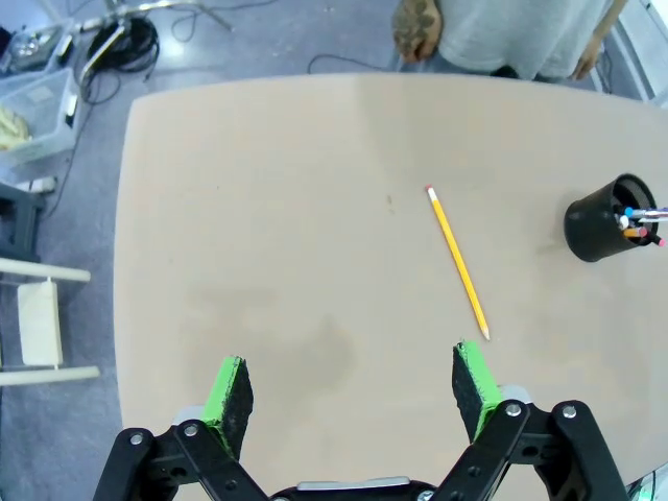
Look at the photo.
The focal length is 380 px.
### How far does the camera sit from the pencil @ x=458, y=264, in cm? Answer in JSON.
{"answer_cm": 38.6}

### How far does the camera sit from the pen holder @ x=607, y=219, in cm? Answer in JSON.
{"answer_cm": 31.5}

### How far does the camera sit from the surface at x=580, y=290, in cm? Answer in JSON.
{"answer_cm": 38.7}

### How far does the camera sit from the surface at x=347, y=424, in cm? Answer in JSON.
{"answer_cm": 36.1}

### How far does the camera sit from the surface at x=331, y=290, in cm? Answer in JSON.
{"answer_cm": 38.4}

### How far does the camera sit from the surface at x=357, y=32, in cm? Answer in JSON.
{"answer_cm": 145.2}

